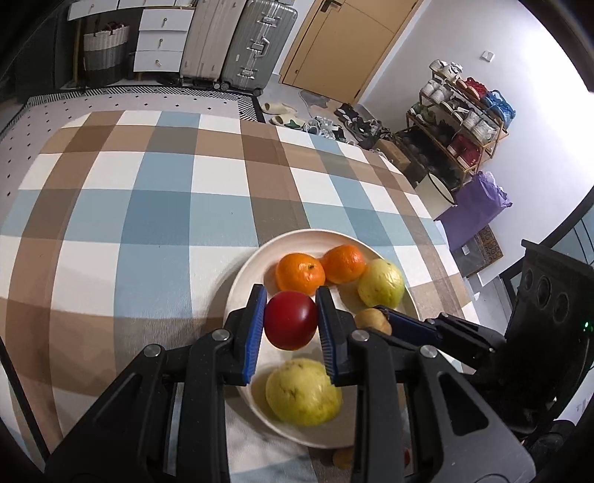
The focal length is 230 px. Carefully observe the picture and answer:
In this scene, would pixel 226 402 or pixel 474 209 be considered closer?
pixel 226 402

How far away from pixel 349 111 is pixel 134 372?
2.136 m

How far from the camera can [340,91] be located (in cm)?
201.1

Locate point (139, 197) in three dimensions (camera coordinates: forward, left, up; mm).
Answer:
(186, 149, 34)

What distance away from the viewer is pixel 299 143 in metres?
0.359

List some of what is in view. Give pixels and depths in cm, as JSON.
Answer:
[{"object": "cream plate", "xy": [245, 275], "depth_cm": 16.4}, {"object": "red fruit", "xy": [290, 320], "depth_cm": 10.7}, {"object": "shoe rack", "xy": [460, 123], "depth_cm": 98.8}, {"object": "checked tablecloth", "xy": [149, 208], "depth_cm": 18.5}]

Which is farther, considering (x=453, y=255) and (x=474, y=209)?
(x=453, y=255)

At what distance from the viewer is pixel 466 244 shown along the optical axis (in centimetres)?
116.1

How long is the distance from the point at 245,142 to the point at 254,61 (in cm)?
134.2

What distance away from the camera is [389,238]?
0.307 metres

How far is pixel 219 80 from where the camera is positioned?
127.3 centimetres

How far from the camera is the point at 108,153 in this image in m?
0.194

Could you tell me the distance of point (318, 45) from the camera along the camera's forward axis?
1.523 metres

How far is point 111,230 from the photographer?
15.6cm

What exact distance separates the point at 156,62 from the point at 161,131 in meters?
1.401

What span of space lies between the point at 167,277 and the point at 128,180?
0.389ft

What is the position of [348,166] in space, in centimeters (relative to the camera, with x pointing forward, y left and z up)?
(38.0, -9.9, 11.6)
